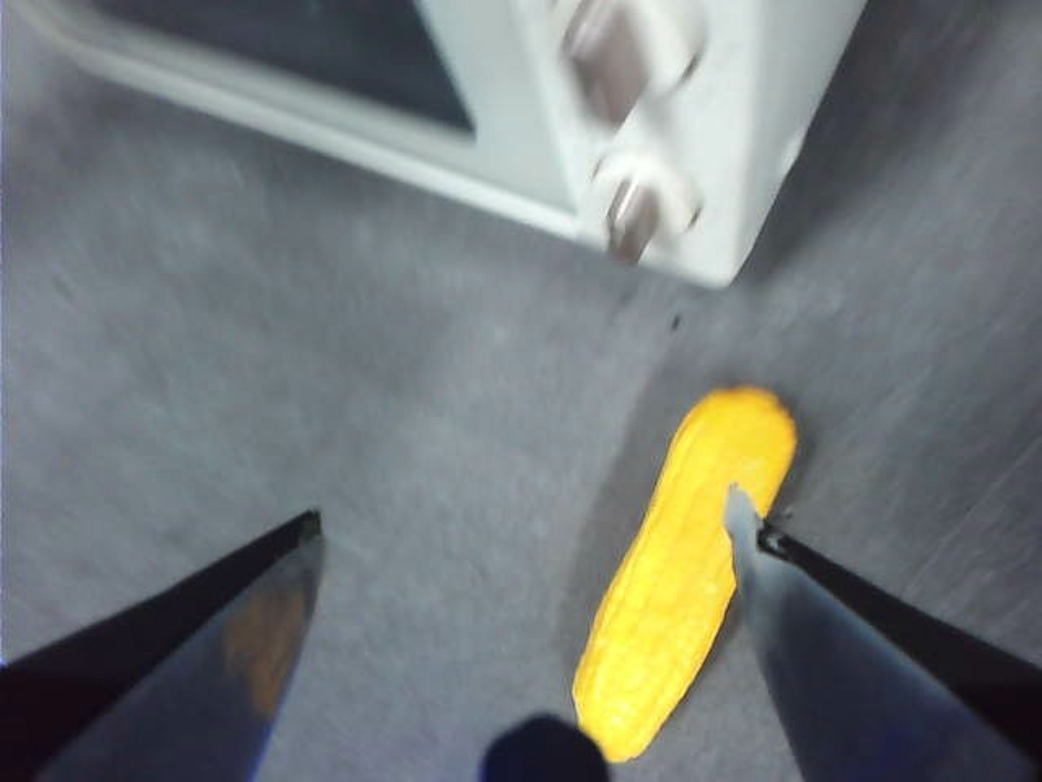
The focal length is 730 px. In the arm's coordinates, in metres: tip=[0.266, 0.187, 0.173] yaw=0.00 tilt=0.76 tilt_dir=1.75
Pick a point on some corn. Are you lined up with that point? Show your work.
Corn: at (684, 571)
Going straight down, the gripper lands at: (598, 606)
Gap right in the picture ≈ 0.032 m
Gap up in the picture ≈ 0.008 m
Picture right, in the arm's axes = (cos(yaw), sin(yaw)) = (cos(0.00), sin(0.00)) = (1.000, 0.000)
Picture up, in the arm's axes = (-sin(yaw), cos(yaw)) = (0.000, 1.000)
Move = gap right × picture right + gap up × picture up = 0.032 × (1.000, 0.000) + 0.008 × (0.000, 1.000) = (0.032, 0.008) m
Goal = tip + move = (0.266, 0.187) + (0.032, 0.008) = (0.298, 0.195) m
Length of the move = √(0.032² + 0.008²) = 0.033 m
Lined up (within 0.02 m)? 0.033 ≥ 0.02, so no
